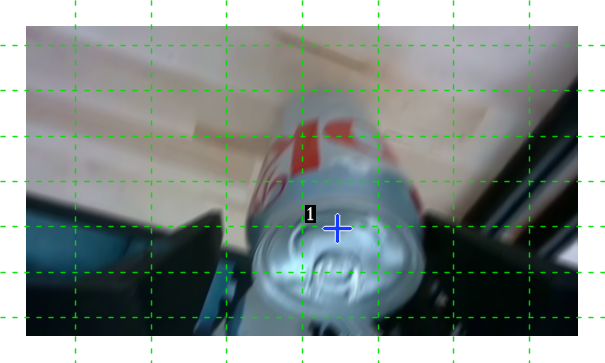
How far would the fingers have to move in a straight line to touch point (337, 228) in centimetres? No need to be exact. 2 centimeters
